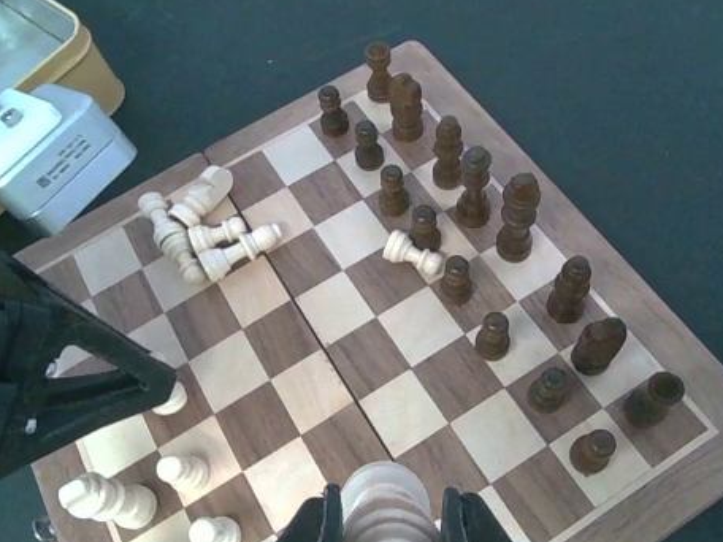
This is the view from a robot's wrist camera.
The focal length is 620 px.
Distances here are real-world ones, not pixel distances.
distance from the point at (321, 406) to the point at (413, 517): 8 inches
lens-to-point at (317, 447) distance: 11 inches
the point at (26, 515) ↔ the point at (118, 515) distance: 3 inches
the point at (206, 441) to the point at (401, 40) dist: 11 inches
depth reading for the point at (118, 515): 10 inches
